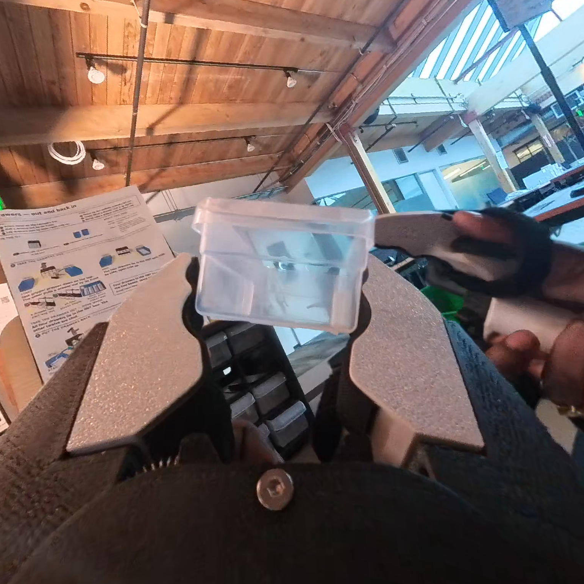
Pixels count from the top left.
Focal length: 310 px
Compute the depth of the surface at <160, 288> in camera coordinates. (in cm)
It's about 10 centimetres away.
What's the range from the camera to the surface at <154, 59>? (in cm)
The camera is 269 centimetres from the surface at <154, 59>.
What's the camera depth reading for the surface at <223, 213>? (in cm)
11 centimetres, roughly.
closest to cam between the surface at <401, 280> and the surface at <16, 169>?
Should be the surface at <401, 280>.
